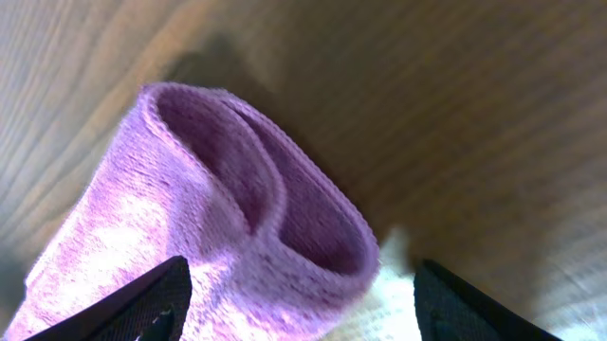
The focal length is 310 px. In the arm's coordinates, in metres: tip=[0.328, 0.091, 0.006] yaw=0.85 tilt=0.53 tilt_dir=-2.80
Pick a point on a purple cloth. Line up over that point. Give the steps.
Purple cloth: at (210, 192)
Spot straight below the gripper: (300, 281)
Offset right in the image ≈ -0.036 m
Offset up in the image ≈ 0.023 m
Image right, in the arm's axes = (cos(yaw), sin(yaw)) = (cos(0.85), sin(0.85)) = (0.660, 0.751)
Image up, in the arm's axes = (-sin(yaw), cos(yaw)) = (-0.751, 0.660)
Move = offset right × image right + offset up × image up = -0.036 × (0.660, 0.751) + 0.023 × (-0.751, 0.660) = (-0.041, -0.012) m
New position = tip + move = (0.328, 0.091) + (-0.041, -0.012) = (0.287, 0.079) m
Length of the move = √((-0.041)² + (-0.012)²) = 0.043 m
Lined up already (within 0.02 m)? 0.043 ≥ 0.02, so no
